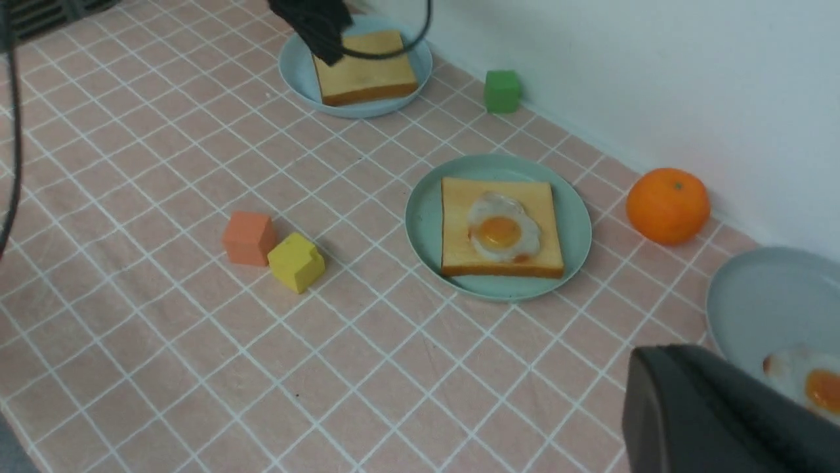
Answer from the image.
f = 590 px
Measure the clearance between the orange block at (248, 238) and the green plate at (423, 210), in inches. 5.0
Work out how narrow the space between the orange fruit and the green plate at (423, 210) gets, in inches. 1.5
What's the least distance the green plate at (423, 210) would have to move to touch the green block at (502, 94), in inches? 3.6
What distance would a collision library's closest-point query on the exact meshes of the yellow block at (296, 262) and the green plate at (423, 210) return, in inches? 3.5
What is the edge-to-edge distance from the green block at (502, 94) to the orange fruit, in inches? 7.3
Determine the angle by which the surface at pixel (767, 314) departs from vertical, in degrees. 89
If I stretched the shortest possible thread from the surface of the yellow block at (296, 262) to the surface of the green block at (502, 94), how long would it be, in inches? 11.6
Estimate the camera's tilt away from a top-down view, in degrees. 38
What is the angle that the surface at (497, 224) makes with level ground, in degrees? 8
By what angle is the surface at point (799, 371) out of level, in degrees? 2
